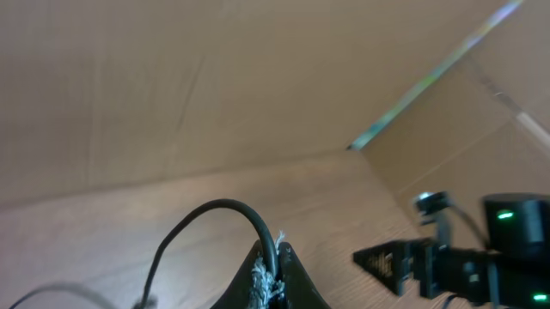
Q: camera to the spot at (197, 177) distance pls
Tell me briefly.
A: Looks like 682 mm.
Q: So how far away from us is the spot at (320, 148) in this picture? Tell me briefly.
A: Roughly 938 mm from the viewpoint.
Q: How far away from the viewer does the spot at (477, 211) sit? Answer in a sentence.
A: Its depth is about 798 mm.
